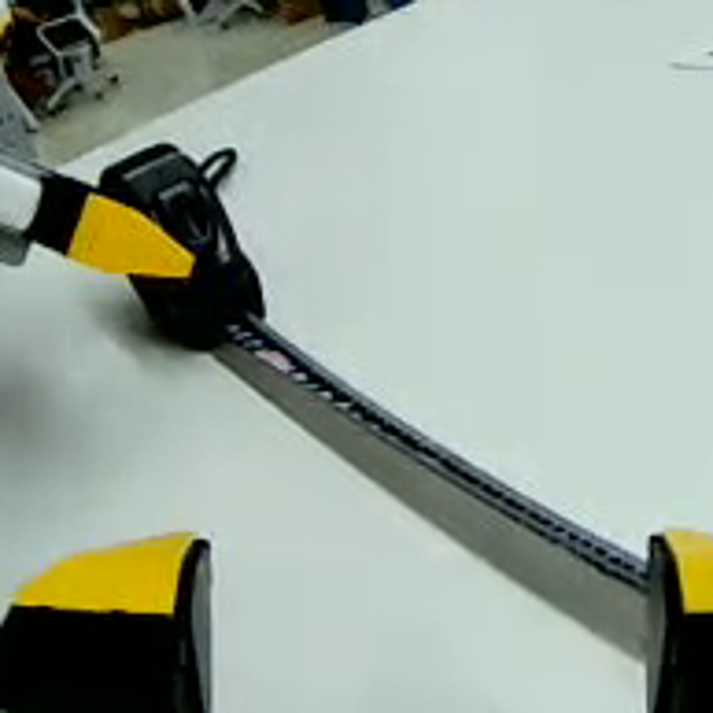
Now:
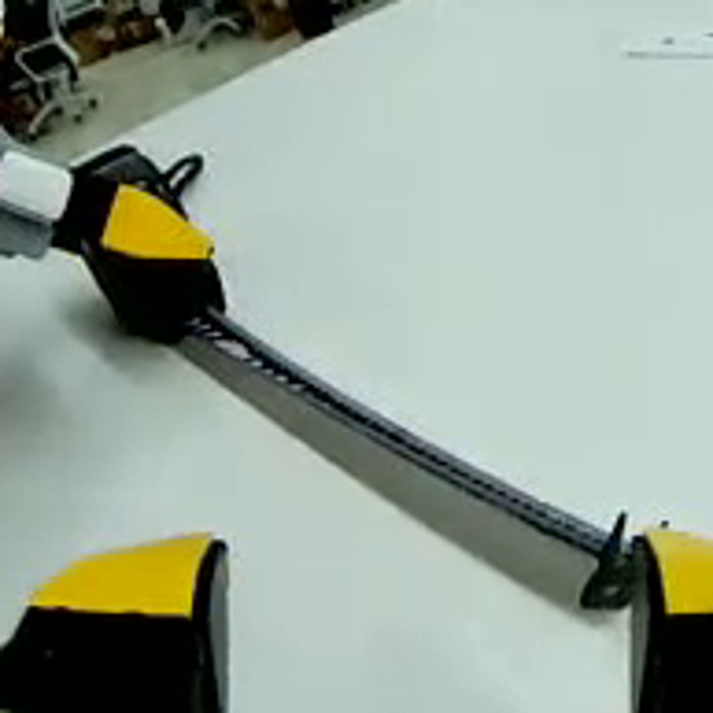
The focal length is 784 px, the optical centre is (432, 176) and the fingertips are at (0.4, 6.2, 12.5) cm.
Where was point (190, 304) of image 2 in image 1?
[223, 309]
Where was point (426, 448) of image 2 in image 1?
[441, 453]
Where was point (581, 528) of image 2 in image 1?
[588, 540]
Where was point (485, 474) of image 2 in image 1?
[495, 481]
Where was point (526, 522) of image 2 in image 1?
[535, 532]
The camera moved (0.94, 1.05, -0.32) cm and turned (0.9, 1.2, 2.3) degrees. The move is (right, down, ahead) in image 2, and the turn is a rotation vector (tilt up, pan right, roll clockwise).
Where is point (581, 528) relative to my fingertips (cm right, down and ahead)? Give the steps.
Match in image 1: (588, 540)
Lens distortion: too large to triangulate
Depth by eye ≈ 18.4 cm
Right of the camera ≈ 3.8 cm
Down from the camera ≈ 9.0 cm
Offset = (right, down, depth) − fingertips = (3.8, 9.0, 18.4) − (0.4, 6.2, 12.5) = (3.4, 2.8, 5.9) cm
If I closed now, would that point be between the fingertips? no
